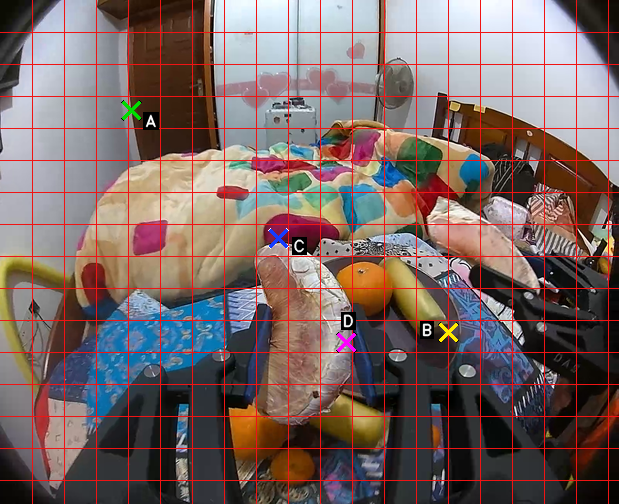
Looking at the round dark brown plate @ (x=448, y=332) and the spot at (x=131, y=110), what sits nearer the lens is the round dark brown plate @ (x=448, y=332).
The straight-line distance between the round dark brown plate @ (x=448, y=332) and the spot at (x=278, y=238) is 31.7cm.
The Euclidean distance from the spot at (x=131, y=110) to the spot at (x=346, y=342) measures 282.6cm.
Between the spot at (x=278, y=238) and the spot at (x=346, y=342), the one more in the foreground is the spot at (x=346, y=342).
